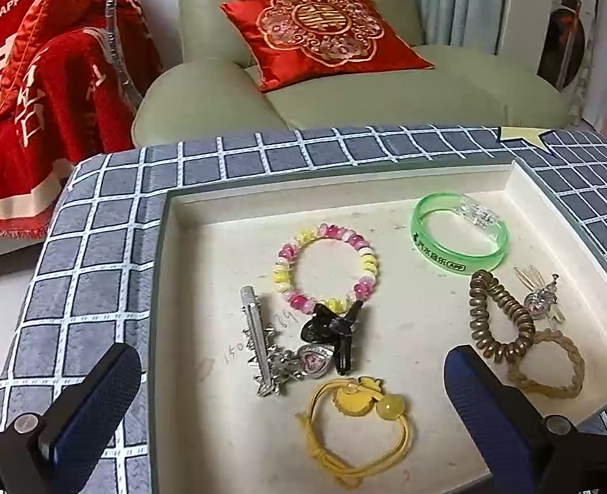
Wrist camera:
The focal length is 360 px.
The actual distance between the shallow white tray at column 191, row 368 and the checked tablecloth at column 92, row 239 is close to 11.4 cm.
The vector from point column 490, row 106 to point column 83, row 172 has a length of 64.7 cm.
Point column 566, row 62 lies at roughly 118.0 cm from the camera.
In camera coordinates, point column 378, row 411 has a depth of 12.6 cm.
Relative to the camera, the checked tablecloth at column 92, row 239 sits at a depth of 19.6 cm.
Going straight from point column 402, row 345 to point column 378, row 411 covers 3.2 cm.
